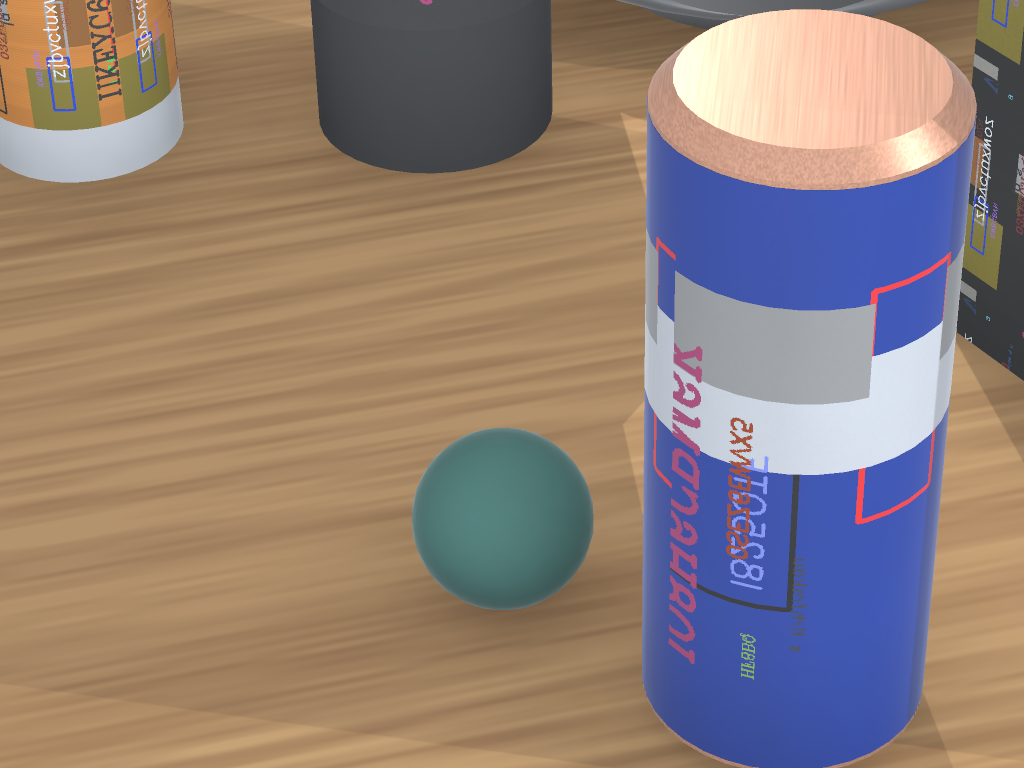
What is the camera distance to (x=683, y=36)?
28.23 inches

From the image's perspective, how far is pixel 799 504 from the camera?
450 millimetres

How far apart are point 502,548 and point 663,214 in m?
0.098

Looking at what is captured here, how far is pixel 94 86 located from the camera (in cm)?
64.9

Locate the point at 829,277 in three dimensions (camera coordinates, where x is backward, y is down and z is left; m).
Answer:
(-0.422, -0.017, -0.050)

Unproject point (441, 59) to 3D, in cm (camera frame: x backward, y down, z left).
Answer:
(-64.5, -7.8, 1.7)

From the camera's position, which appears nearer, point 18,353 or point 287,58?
point 18,353

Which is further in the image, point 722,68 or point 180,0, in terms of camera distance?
point 180,0

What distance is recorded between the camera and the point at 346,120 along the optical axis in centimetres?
66.5

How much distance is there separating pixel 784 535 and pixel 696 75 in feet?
0.263

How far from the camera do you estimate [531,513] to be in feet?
1.670

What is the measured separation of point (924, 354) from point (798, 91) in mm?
49

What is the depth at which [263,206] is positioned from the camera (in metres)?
0.653

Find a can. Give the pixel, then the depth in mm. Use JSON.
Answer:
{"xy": [798, 380], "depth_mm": 435}

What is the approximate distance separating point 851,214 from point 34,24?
0.931ft

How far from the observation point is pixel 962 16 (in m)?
0.723

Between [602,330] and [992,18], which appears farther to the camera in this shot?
[602,330]

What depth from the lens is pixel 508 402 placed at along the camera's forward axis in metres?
0.587
